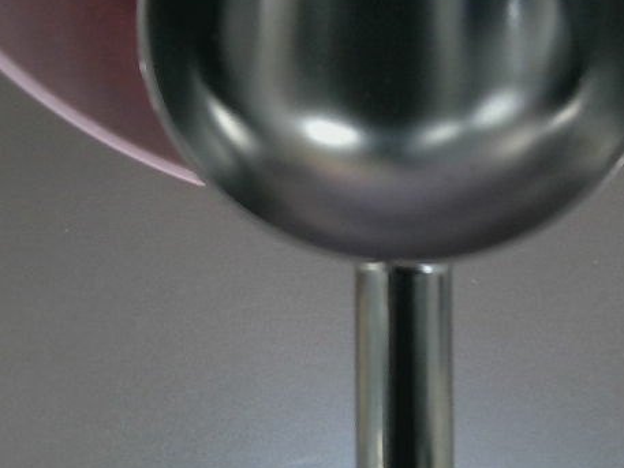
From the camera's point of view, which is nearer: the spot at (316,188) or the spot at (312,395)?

Going with the spot at (316,188).

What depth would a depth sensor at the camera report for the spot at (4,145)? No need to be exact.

Depth: 228 mm.

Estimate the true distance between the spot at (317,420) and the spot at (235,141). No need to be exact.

My estimate is 192 mm.

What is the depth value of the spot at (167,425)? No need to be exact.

I'd estimate 290 mm.

